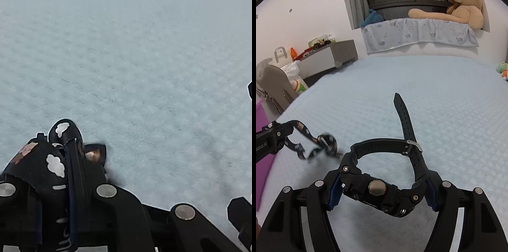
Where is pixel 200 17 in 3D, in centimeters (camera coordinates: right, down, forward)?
(16.3, -20.9, 47.5)

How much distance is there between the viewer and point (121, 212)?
76 mm

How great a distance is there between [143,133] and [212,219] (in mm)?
125

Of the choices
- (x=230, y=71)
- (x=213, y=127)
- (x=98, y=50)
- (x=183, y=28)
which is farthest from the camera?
(x=183, y=28)

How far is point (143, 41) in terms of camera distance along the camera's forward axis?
1.279ft

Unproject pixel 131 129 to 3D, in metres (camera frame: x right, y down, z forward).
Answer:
(0.006, 0.004, 0.290)

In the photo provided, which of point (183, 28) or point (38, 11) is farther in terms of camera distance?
point (183, 28)

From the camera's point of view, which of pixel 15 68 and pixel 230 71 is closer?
pixel 15 68

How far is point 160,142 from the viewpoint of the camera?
28.8 cm

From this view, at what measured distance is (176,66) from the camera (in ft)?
1.21

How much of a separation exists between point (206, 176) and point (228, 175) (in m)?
0.03

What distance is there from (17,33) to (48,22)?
5.8 centimetres

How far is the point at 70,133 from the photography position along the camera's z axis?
133 millimetres

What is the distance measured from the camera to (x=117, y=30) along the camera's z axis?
0.40 metres

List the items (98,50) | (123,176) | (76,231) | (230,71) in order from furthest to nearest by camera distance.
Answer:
(230,71) > (98,50) > (123,176) > (76,231)

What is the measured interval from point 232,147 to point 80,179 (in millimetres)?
258

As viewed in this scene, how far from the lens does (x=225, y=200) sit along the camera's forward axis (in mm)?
259

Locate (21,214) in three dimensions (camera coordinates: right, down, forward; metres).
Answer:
(-0.031, 0.030, 0.074)

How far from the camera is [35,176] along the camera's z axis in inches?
3.70

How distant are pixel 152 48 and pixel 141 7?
0.13m

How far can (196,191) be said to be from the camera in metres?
0.26

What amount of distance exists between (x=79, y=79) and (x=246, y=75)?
0.905 feet

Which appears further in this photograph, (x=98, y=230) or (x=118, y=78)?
(x=118, y=78)
